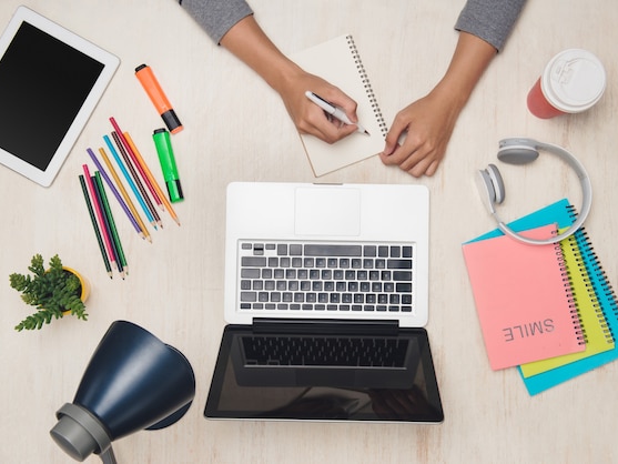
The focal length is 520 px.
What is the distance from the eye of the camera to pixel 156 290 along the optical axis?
84 centimetres

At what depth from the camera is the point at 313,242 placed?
0.82 m

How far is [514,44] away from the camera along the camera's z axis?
87 centimetres

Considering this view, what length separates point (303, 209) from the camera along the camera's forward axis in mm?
823

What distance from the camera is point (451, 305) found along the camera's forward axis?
82 cm

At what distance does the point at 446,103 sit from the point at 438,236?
0.71ft

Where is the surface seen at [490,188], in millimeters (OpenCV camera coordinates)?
(286, -69, 805)

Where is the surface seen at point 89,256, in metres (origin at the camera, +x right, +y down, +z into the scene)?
(-0.36, 0.04, 0.86)

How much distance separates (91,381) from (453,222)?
1.88 ft

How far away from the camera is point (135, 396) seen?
1.82ft

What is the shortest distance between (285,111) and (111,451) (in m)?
0.56

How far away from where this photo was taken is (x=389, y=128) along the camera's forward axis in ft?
2.80

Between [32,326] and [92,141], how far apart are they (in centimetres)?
31

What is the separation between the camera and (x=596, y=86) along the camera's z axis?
765mm

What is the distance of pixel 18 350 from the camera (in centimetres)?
84

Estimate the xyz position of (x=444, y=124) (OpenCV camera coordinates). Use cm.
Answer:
(22, -17, 83)

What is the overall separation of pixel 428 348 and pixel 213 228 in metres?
0.39

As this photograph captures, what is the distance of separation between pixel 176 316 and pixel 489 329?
0.50 meters
